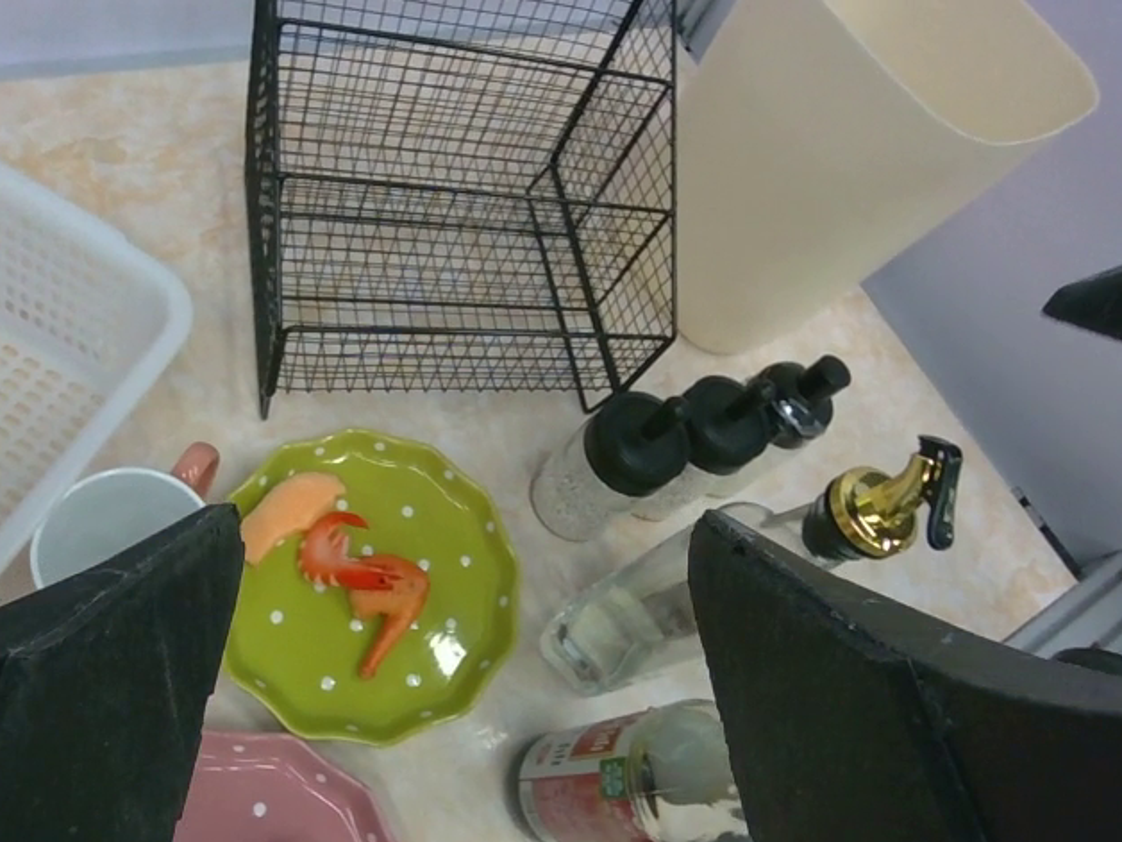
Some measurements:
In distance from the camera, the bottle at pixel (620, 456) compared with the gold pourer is farther.
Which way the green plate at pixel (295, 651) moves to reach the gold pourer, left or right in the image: right.
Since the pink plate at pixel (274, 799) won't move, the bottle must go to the left in the image to meet it.
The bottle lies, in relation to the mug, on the right side of it in the image.
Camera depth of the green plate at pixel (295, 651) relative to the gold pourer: farther.
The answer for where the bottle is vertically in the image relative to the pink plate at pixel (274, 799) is up.
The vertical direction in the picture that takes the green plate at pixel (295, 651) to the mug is up.
